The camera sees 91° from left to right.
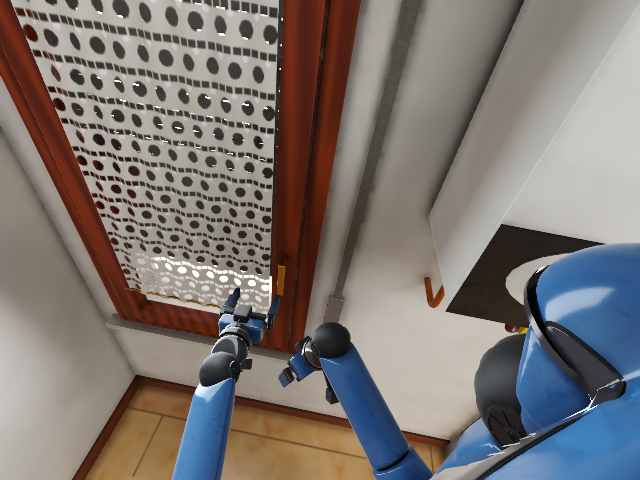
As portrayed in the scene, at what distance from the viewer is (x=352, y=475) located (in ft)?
4.804

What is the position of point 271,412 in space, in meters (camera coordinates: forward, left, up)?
(1.622, 0.250, -0.888)

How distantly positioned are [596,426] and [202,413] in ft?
1.797

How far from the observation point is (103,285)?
1.135 meters

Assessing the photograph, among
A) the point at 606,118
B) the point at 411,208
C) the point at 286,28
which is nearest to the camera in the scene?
the point at 606,118

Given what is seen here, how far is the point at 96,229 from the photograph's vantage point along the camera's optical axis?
2.944ft

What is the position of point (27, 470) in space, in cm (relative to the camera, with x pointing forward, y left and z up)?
(104.1, 96.6, -76.1)

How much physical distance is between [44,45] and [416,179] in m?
0.765

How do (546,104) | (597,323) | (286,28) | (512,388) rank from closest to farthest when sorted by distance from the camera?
(597,323)
(512,388)
(546,104)
(286,28)

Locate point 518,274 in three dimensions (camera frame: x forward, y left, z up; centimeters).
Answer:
(46.0, -28.9, -5.0)

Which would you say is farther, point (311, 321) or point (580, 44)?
point (311, 321)

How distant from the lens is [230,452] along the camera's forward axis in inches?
57.91

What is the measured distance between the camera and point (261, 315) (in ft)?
2.343

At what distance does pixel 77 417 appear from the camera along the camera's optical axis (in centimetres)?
123.2

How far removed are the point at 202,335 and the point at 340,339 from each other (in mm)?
827

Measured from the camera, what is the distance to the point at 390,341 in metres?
1.097

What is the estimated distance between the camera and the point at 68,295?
1070 mm

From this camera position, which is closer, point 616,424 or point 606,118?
point 616,424

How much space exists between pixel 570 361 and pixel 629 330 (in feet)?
0.114

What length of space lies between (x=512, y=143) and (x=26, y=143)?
1059 millimetres

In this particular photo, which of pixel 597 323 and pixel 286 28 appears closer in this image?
pixel 597 323

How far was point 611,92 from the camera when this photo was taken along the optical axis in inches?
11.95

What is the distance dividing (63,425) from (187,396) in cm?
54.7
